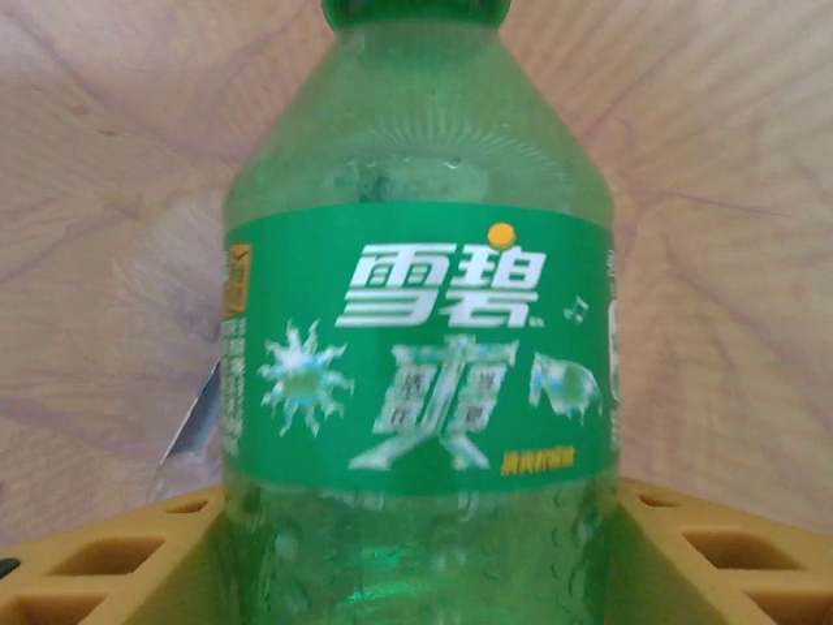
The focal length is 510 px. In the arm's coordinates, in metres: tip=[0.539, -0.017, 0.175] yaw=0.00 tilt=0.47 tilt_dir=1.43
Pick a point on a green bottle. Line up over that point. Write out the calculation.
Green bottle: pixel (417, 352)
Where the gripper would land: (421, 503)
Offset right in the picture: about -0.002 m
Offset up in the picture: about 0.029 m
Picture right, in the arm's axes = (cos(yaw), sin(yaw)) = (cos(0.00), sin(0.00)) = (1.000, 0.000)
Picture up, in the arm's axes = (-sin(yaw), cos(yaw)) = (0.000, 1.000)
Move = offset right * picture right + offset up * picture up = -0.002 * (1.000, 0.000) + 0.029 * (0.000, 1.000) = (-0.002, 0.029) m
New position = tip + move = (0.539, -0.017) + (-0.002, 0.029) = (0.537, 0.012) m
Distance to move = sqrt((-0.002)^2 + 0.029^2) = 0.029 m
Lined up already (within 0.02 m)? 0.029 >= 0.02, so no
